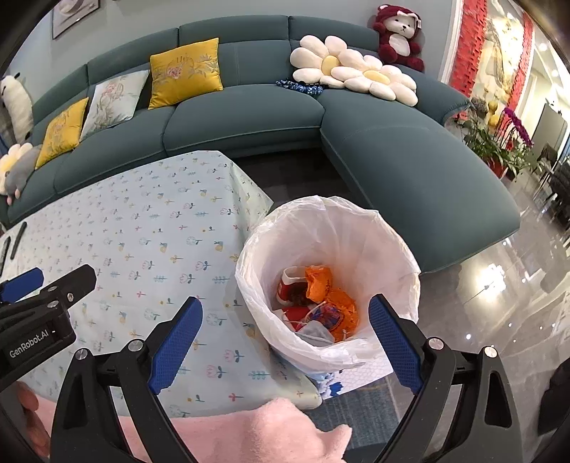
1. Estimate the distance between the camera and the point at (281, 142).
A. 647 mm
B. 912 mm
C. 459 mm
B
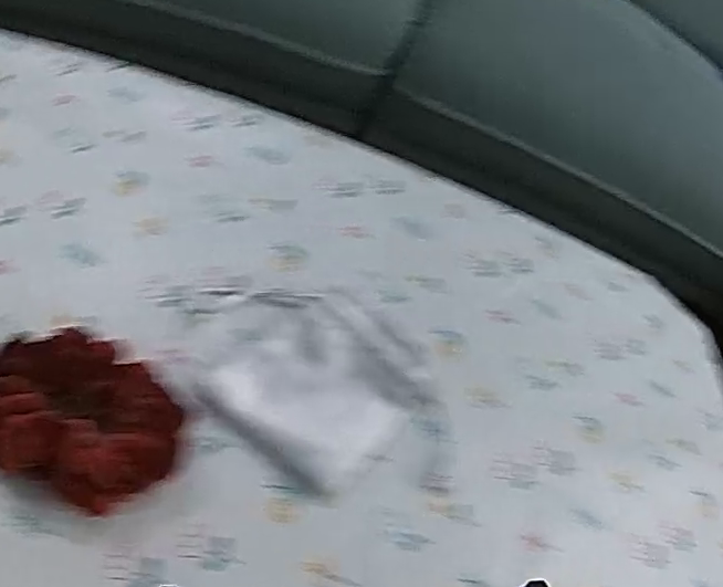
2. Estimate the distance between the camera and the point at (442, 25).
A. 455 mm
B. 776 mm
B
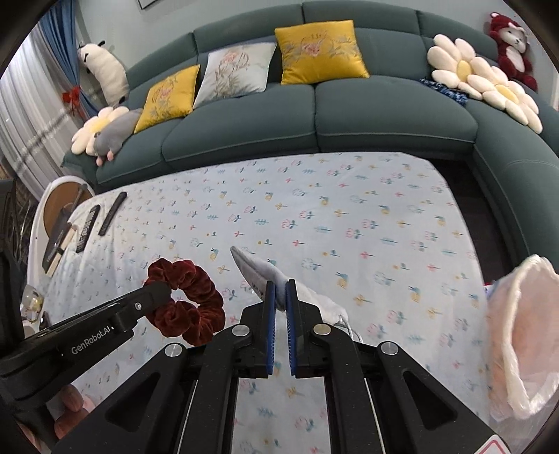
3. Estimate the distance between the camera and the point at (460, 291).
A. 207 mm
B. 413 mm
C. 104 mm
A
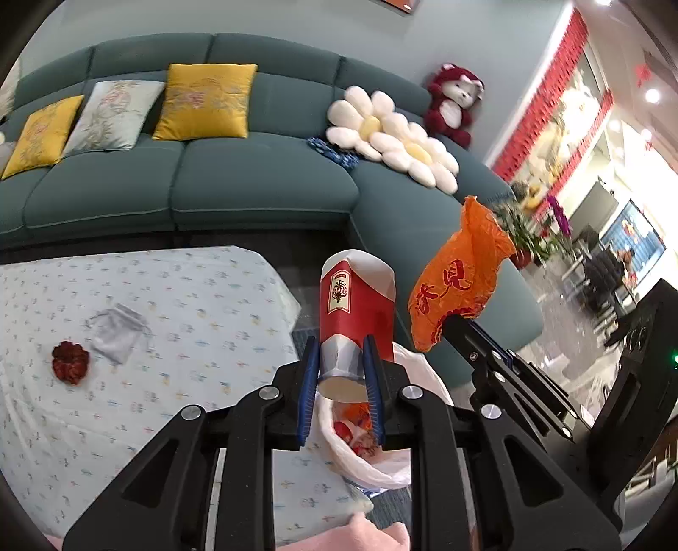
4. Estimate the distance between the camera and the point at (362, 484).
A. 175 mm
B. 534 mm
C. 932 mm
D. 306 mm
D
